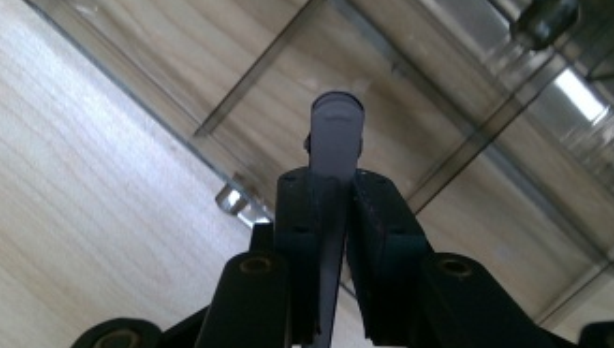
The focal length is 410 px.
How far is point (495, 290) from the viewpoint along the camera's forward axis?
0.210 ft

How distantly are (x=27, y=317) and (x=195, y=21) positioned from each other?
0.136 m

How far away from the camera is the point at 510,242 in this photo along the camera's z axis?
154 millimetres

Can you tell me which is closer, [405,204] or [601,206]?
[405,204]

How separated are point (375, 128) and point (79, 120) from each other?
0.111 meters

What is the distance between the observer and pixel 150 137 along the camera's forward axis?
152mm

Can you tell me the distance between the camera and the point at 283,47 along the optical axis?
14.7 cm

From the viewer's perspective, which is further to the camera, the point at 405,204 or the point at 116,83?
the point at 116,83

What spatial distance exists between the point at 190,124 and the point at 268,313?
0.351 ft

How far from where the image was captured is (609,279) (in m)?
0.156

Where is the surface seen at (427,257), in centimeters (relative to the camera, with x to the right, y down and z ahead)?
(2.2, 1.5, 7.3)

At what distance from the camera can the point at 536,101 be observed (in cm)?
14.8

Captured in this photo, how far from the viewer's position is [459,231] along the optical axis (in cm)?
15.4

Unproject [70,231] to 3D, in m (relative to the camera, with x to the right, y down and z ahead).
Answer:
(-0.093, 0.022, 0.157)

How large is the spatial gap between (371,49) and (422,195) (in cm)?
5.6

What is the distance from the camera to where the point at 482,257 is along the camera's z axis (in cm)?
15.6

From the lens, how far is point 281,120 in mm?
150

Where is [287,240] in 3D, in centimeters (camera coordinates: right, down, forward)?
(-0.4, 1.2, 7.3)

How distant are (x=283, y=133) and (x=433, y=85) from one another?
2.23 inches

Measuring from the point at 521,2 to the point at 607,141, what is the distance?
0.281 feet
